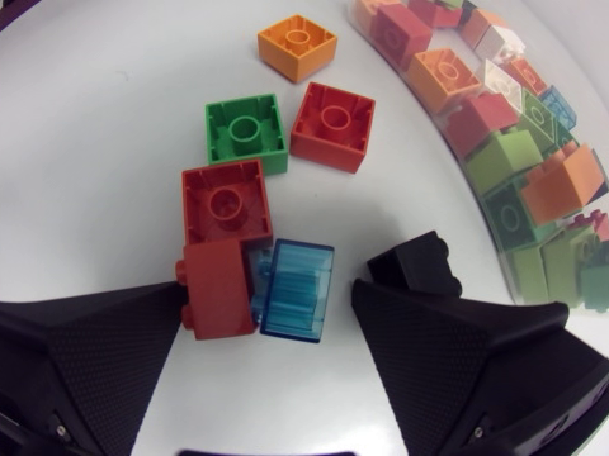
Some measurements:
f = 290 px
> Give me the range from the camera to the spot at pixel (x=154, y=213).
about 4.8 in
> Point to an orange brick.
(x=298, y=46)
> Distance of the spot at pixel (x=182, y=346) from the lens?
about 4.2 in
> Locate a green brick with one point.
(x=248, y=133)
